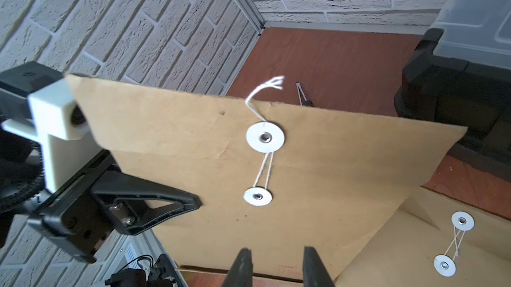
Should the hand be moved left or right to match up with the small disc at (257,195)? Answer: left
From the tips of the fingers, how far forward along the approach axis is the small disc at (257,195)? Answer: 8 cm
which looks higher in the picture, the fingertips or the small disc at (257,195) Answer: the small disc at (257,195)
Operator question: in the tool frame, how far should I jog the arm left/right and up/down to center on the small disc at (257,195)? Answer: 2 cm to the left; 3 cm down
